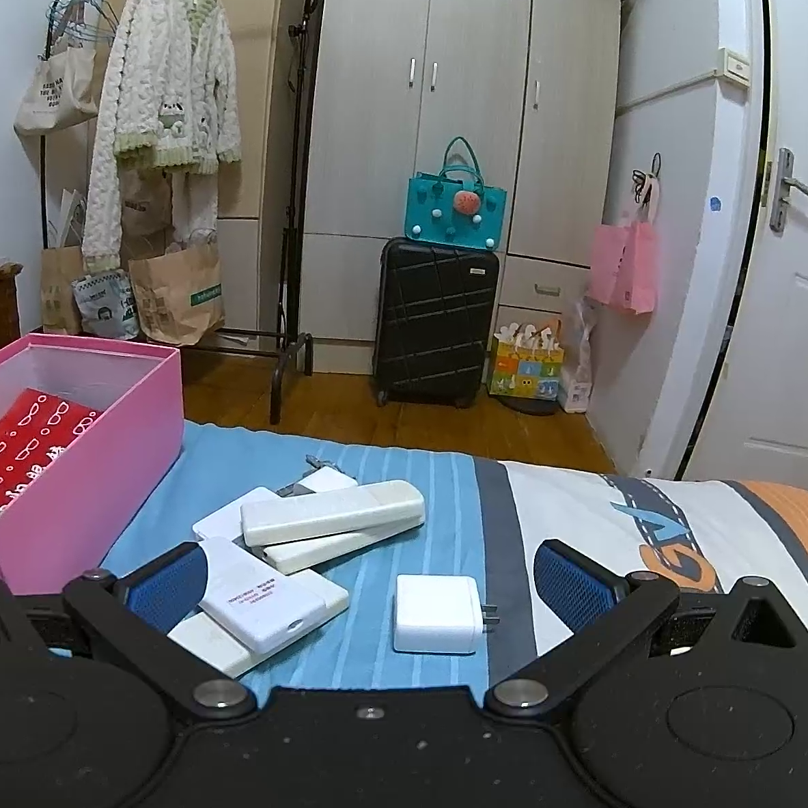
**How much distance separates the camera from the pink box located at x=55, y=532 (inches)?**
It's roughly 10.8 in from the lens.

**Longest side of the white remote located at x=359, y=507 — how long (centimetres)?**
Somewhere around 13.8 cm.

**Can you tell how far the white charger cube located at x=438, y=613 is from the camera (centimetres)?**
29.1 cm.

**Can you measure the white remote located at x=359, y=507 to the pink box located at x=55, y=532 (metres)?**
My estimate is 0.218 m.

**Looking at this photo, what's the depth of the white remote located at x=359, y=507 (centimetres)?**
Close to 37.9 cm.

